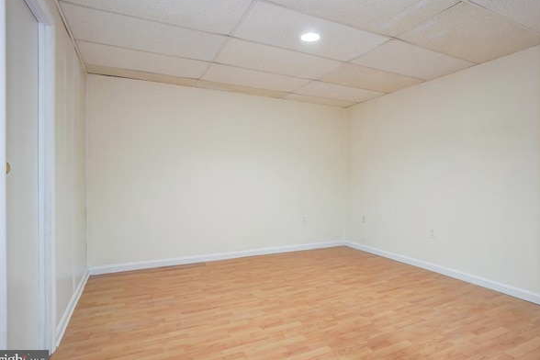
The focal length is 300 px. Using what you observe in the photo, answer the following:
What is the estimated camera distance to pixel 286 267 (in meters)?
4.14

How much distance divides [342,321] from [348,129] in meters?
3.65

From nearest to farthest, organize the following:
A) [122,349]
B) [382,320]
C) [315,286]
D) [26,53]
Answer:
[26,53]
[122,349]
[382,320]
[315,286]

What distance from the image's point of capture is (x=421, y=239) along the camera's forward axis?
13.3 ft

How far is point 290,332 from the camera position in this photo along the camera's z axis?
7.86 ft

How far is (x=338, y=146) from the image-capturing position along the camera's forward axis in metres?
5.43

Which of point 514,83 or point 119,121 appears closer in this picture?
point 514,83

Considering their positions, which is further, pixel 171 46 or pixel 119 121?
pixel 119 121

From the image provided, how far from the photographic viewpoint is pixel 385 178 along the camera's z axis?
4.63m

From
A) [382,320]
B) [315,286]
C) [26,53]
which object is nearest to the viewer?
[26,53]

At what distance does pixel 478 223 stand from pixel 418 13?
2.44 meters

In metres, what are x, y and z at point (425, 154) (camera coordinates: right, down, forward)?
(2.10, -0.34, 3.96)

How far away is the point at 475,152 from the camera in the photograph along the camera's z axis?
3377 millimetres

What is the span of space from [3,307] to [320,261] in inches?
145

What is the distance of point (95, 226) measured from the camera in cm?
387

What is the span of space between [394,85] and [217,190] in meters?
2.94

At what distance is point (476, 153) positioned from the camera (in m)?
3.37

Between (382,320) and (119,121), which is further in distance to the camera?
(119,121)

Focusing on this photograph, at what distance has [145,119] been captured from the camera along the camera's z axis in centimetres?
406

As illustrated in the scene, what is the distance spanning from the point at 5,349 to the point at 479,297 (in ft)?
12.3

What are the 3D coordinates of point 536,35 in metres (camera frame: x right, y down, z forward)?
(2.38, -1.29, 2.57)

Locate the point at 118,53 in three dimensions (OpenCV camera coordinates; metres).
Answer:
(-1.57, -1.32, 3.15)

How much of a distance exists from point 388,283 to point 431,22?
2727mm
